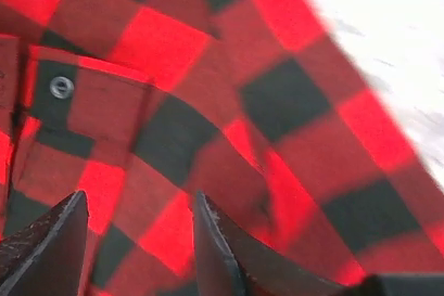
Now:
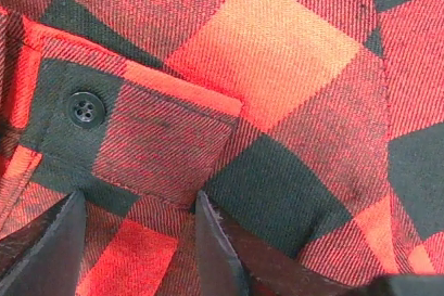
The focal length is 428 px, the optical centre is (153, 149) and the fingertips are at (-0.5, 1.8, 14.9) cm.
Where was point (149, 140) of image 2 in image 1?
[98, 102]
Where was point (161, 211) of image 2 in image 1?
[110, 149]
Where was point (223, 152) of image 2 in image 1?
[141, 105]
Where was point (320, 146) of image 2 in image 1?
[198, 94]
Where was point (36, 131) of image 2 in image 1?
[39, 103]
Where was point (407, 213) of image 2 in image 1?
[257, 128]
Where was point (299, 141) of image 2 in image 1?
[185, 92]
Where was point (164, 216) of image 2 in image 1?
[113, 152]
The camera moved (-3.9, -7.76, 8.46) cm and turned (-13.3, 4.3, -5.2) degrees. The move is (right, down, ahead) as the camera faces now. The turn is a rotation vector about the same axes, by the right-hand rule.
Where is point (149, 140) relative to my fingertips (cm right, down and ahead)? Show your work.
In image 1: (98, 102)
Lens distortion: small
Without the rotation = (98, 102) rotated by (13.3, -4.3, 5.2) degrees = (70, -11)
Parallax in y = -11 - 140 = -151 px
Pixels from centre = -11 - 149 = -160 px
Depth = (focal length · move down - pixels from centre · move ahead) / parallax = (428 · (-7.76) - (-160) · 8.46) / (-151) = (-3321.28 - (-1353.6)) / (-151) = -1967.68 / (-151) = 13.0 cm
Right of the camera = (x - centre x) · depth / focal length = (149 - 153) · 13.0 / 428 = -0.1 cm
Down from the camera = (y - centre y) · depth / focal length = (140 - 149) · 13.0 / 428 = -0.3 cm
Offset = (right, down, depth) - fingertips = (-0.1, -0.3, 13.0) - (-0.5, 1.8, 14.9) = (0.4, -2.1, -1.9) cm
Is that point where the fingertips would close? no
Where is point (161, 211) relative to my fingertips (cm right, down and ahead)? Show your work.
In image 1: (110, 149)
Lens distortion: small
Without the rotation = (110, 149) rotated by (13.3, -4.3, 5.2) degrees = (80, 42)
Parallax in y = 42 - 211 = -169 px
Pixels from centre = 42 - 149 = -107 px
Depth = (focal length · move down - pixels from centre · move ahead) / parallax = (428 · (-7.76) - (-107) · 8.46) / (-169) = (-3321.28 - (-905.22)) / (-169) = -2416.06 / (-169) = 14.3 cm
Right of the camera = (x - centre x) · depth / focal length = (161 - 153) · 14.3 / 428 = 0.3 cm
Down from the camera = (y - centre y) · depth / focal length = (211 - 149) · 14.3 / 428 = 2.1 cm
Offset = (right, down, depth) - fingertips = (0.3, 2.1, 14.3) - (-0.5, 1.8, 14.9) = (0.8, 0.3, -0.6) cm
Is that point where the fingertips would close? yes
